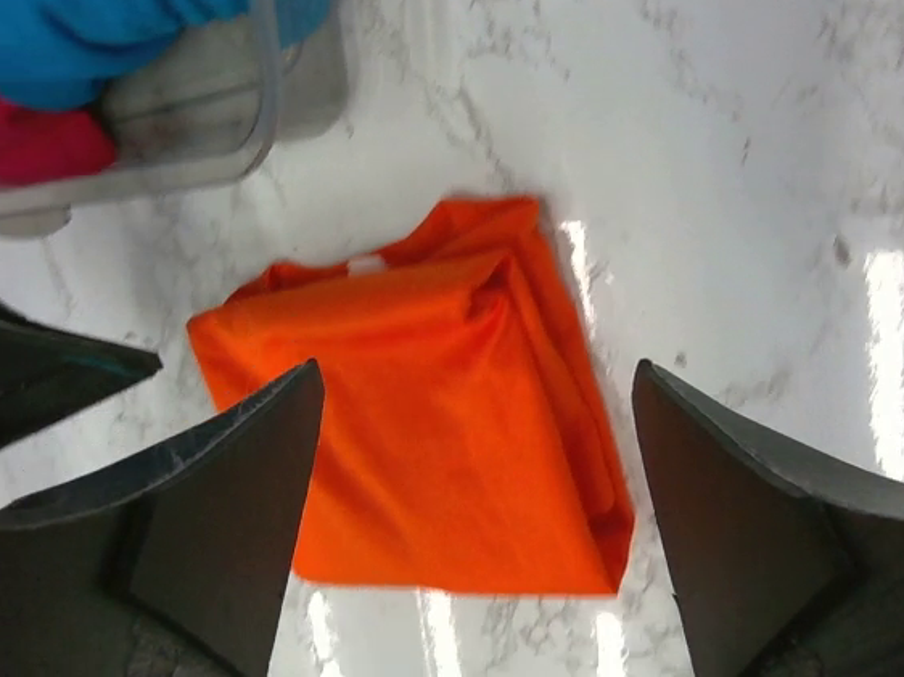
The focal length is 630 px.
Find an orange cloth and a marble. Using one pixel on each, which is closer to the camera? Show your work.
Orange cloth: at (467, 475), depth: about 31.1 cm
Marble: at (747, 98), depth: about 25.2 cm
Comparison: 25.2 < 31.1
Closer: marble
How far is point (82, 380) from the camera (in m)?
0.32
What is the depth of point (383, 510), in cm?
34.2
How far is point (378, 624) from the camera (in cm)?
41.8
